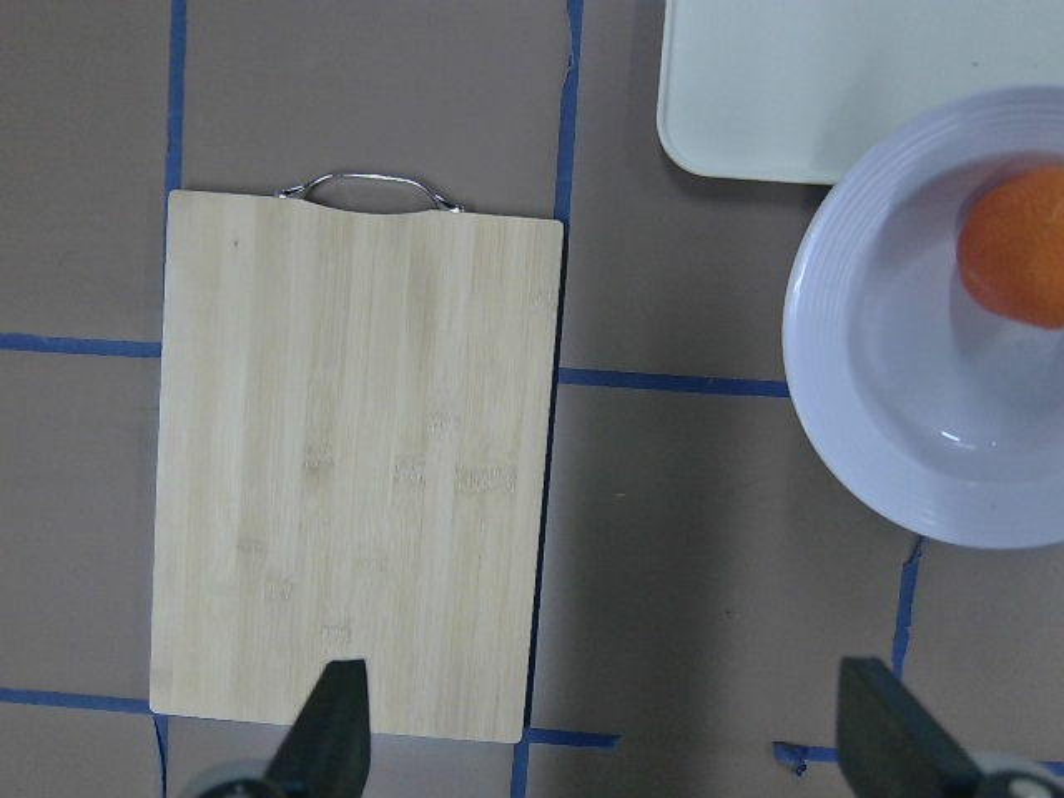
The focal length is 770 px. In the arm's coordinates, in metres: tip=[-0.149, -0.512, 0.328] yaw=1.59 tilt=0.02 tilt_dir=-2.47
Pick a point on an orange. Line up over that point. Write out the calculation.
Orange: pixel (1009, 248)
Going straight down, the gripper lands at: (563, 445)
Gap right in the picture ≈ 0.225 m
Gap up in the picture ≈ 0.112 m
Picture right, in the arm's axes = (cos(yaw), sin(yaw)) = (cos(1.59), sin(1.59)) = (-0.019, 1.000)
Picture up, in the arm's axes = (-sin(yaw), cos(yaw)) = (-1.000, -0.019)
Move = gap right · picture right + gap up · picture up = 0.225 · (-0.019, 1.000) + 0.112 · (-1.000, -0.019) = (-0.116, 0.223) m
New position = tip + move = (-0.149, -0.512) + (-0.116, 0.223) = (-0.265, -0.289) m
Distance to move = √((-0.116)² + 0.223²) = 0.251 m
Lined up to begin with (within 0.02 m)? 0.251 ≥ 0.02, so no
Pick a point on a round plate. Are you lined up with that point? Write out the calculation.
Round plate: pixel (928, 398)
Going straight down, the gripper lands at: (563, 445)
Gap right in the picture ≈ 0.219 m
Gap up in the picture ≈ 0.031 m
Picture right, in the arm's axes = (cos(yaw), sin(yaw)) = (cos(1.59), sin(1.59)) = (-0.019, 1.000)
Picture up, in the arm's axes = (-sin(yaw), cos(yaw)) = (-1.000, -0.019)
Move = gap right · picture right + gap up · picture up = 0.219 · (-0.019, 1.000) + 0.031 · (-1.000, -0.019) = (-0.035, 0.218) m
New position = tip + move = (-0.149, -0.512) + (-0.035, 0.218) = (-0.184, -0.294) m
Distance to move = √((-0.035)² + 0.218²) = 0.221 m
Lined up (within 0.02 m)? 0.221 ≥ 0.02, so no
